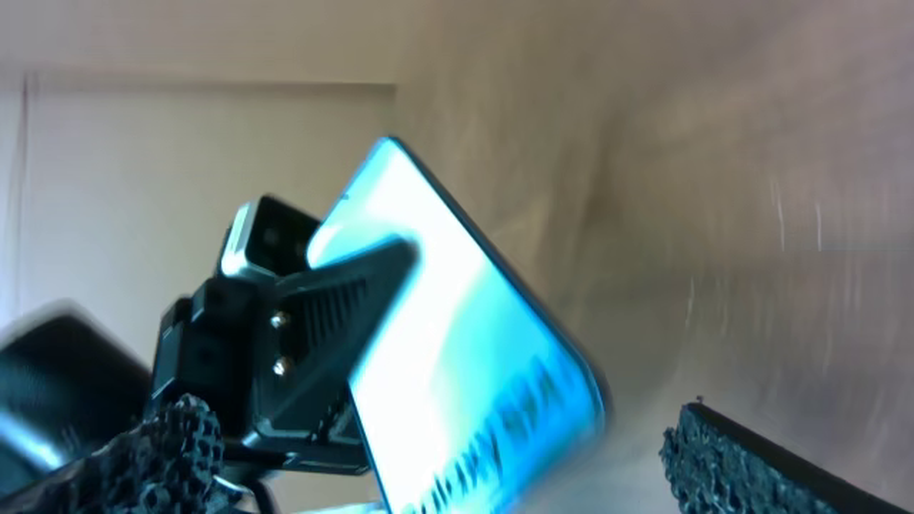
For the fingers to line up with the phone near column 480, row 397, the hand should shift 0.7 centimeters to the right.
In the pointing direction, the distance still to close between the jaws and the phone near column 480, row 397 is 2.3 centimeters.
